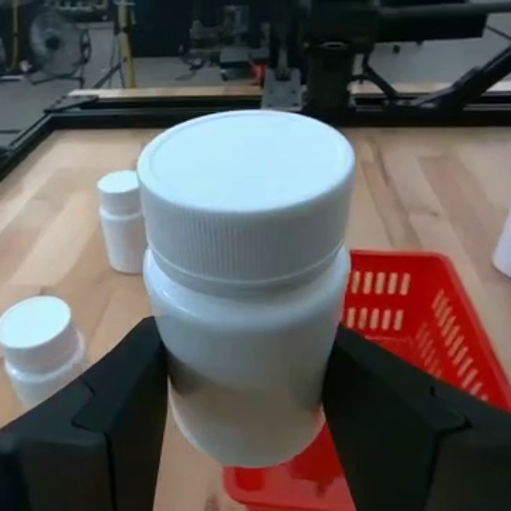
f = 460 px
[request] Which object has less sideways clearance from the picture's left border, the pill bottle at (x=37, y=335) or the cap at (x=246, y=172)?
[reply] the pill bottle
[request] If a crop box centered on the pill bottle at (x=37, y=335) were slid until it was centered on the cap at (x=246, y=172), would it slide left or right?
[reply] right
[request] Moving your eyes upward from the bottom of the picture, which do you hit first: the cap at (x=246, y=172) or the pill bottle at (x=37, y=335)?
[reply] the pill bottle
